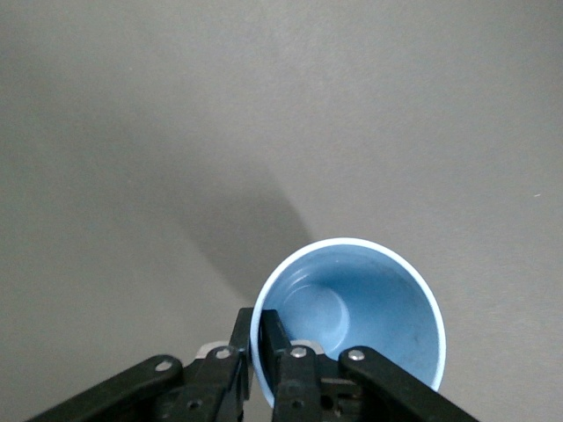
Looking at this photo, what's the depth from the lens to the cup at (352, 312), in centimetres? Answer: 21.9 cm.
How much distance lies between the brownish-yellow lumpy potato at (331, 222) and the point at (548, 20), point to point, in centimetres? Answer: I can't answer that: there isn't a brownish-yellow lumpy potato in the photo.
